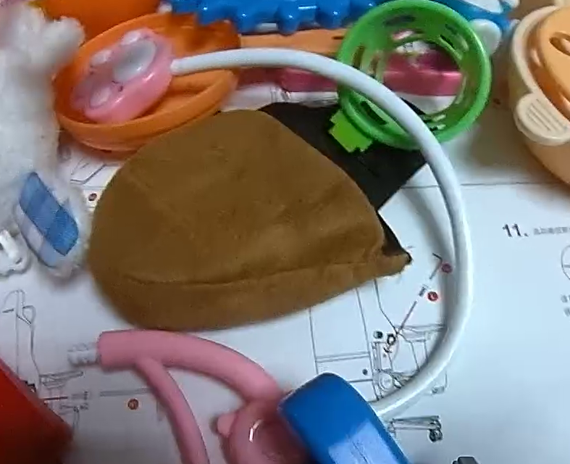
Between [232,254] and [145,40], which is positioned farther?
[145,40]

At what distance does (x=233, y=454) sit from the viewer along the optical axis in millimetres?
166

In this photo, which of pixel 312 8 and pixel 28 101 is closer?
pixel 28 101

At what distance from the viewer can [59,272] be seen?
187mm

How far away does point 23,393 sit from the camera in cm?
17.6

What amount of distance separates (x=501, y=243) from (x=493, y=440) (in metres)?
0.081

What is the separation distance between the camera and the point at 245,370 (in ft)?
0.596

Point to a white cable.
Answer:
(450, 204)

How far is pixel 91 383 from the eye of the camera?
0.191 metres

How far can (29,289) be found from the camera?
0.213m

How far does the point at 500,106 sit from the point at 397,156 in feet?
0.214

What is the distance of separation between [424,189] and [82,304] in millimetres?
148

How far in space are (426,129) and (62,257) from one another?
0.145 metres

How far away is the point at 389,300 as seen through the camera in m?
0.200

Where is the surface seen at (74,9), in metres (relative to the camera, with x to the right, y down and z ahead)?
(-0.105, -0.112, 0.236)

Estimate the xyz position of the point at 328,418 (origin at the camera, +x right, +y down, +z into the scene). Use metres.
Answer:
(0.010, 0.046, 0.129)

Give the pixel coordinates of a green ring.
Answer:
(416, 67)

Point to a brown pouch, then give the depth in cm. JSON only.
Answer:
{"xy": [233, 233], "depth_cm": 18.5}

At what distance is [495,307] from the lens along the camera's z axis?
0.197 metres
